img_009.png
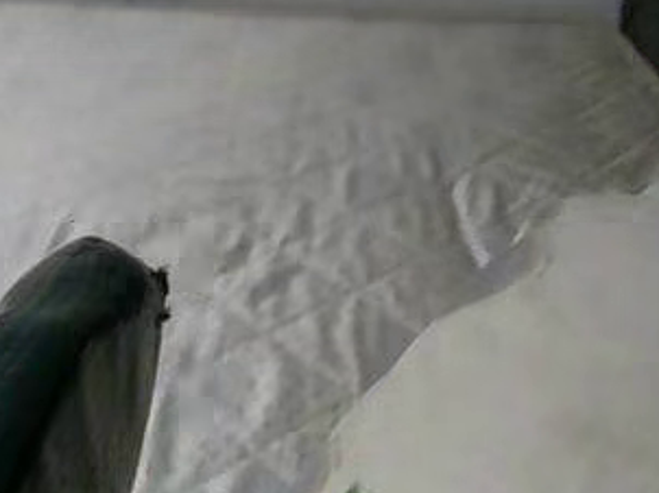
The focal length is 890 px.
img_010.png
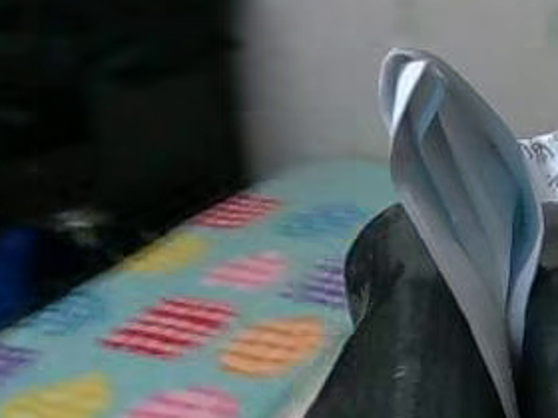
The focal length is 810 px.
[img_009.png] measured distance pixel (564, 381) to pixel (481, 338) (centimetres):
6
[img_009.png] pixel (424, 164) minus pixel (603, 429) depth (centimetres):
57
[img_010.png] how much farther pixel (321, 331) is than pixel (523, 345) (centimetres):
90
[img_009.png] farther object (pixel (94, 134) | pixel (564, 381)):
pixel (94, 134)
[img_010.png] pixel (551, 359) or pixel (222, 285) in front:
pixel (551, 359)
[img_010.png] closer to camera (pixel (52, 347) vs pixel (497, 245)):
pixel (497, 245)
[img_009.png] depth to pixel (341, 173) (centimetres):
95
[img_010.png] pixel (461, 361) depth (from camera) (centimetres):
6
